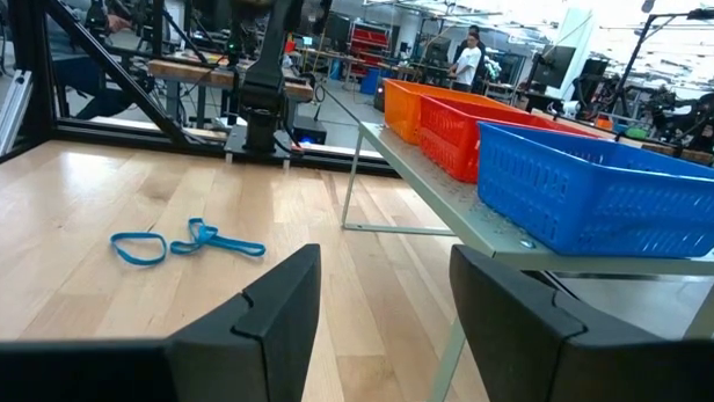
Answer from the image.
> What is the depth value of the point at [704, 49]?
~3201mm.
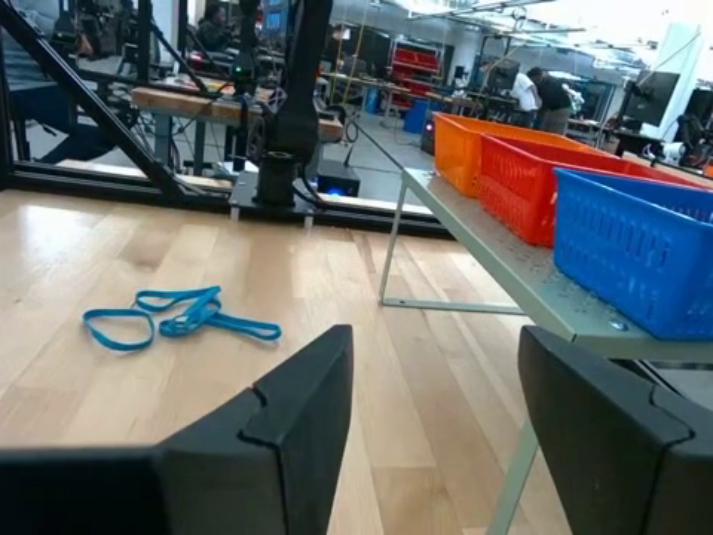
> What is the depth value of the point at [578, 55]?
~3985mm.
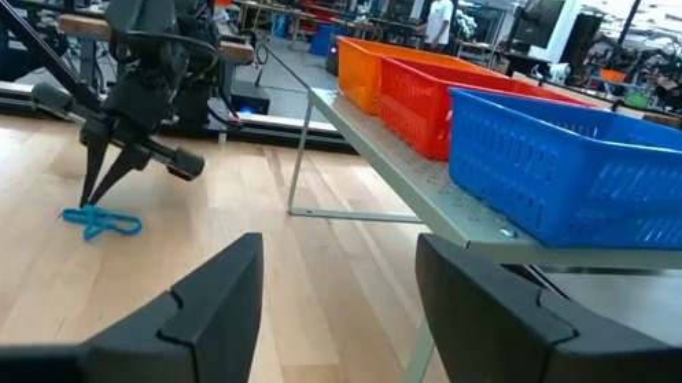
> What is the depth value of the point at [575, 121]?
~327mm.
